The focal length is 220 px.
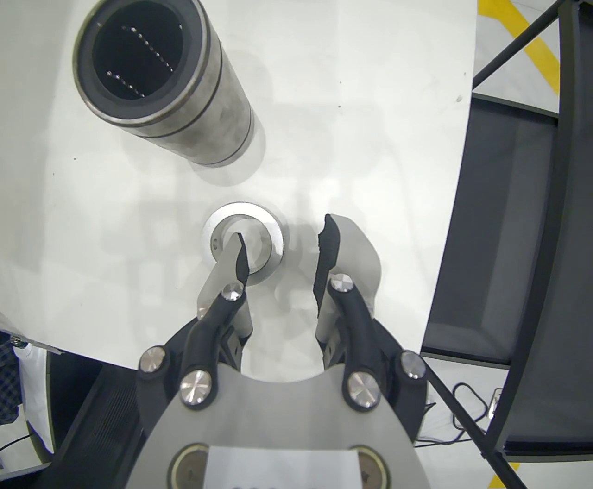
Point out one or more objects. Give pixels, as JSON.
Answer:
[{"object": "flat metal ring", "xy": [243, 212]}, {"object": "steel linear bearing", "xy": [162, 84]}]

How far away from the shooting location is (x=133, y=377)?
492 mm

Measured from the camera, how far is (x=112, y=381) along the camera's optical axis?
0.48m

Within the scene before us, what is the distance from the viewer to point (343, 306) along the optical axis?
80 millimetres

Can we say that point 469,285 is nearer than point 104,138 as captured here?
No

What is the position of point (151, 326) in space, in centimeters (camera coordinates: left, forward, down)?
(9.6, 15.2, 6.5)

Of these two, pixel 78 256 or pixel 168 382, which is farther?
pixel 78 256

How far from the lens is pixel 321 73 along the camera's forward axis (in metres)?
0.12

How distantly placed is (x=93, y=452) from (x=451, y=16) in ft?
2.65

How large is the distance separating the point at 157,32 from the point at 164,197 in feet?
0.29

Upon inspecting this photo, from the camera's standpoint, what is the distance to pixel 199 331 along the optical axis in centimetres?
7.3

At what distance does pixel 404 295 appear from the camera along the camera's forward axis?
0.14 meters

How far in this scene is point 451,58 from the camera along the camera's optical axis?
0.12 meters

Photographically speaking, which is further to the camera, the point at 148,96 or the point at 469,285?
the point at 469,285

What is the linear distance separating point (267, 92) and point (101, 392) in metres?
0.69

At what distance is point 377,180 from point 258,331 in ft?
0.40

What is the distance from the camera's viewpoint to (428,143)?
0.12m

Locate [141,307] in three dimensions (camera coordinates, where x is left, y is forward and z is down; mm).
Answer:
(102, 151, 51)
